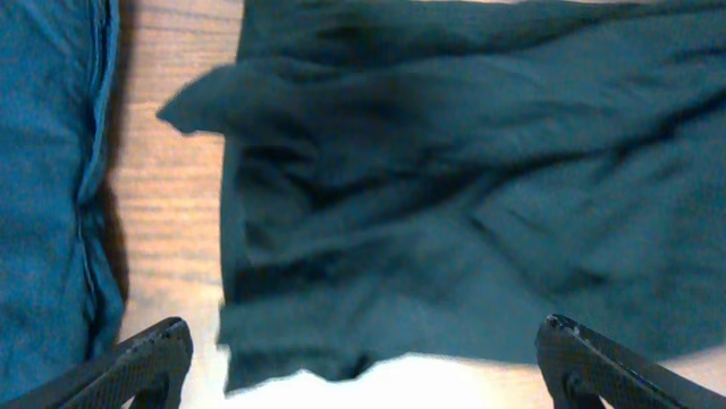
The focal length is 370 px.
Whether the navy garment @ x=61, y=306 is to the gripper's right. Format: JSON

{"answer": false}

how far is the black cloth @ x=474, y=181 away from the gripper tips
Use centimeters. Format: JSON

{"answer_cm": 19.9}

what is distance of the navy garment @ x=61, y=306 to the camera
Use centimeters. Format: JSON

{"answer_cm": 20.5}

